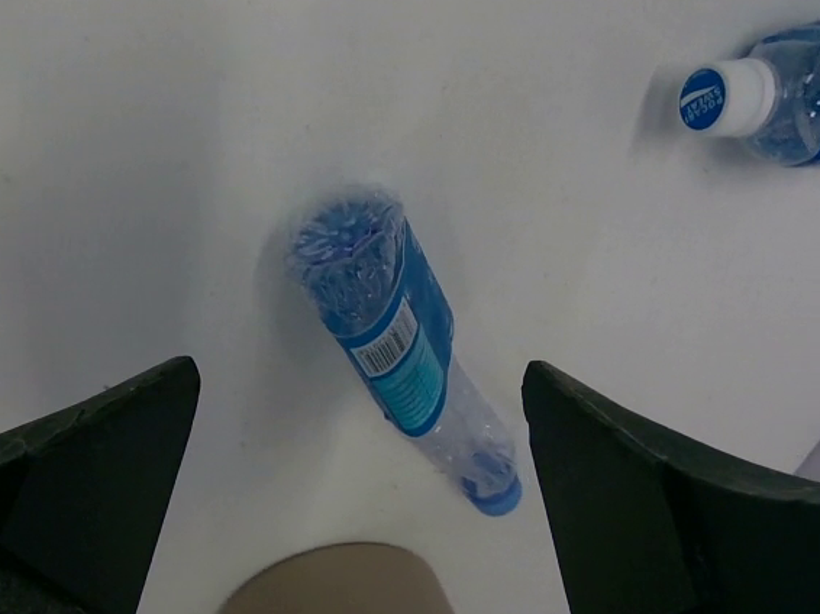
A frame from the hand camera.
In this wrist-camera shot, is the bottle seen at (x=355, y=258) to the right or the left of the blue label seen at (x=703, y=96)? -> left
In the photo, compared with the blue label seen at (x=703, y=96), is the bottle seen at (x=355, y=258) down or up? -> down
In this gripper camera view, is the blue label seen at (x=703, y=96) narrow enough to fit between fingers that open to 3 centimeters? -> Yes
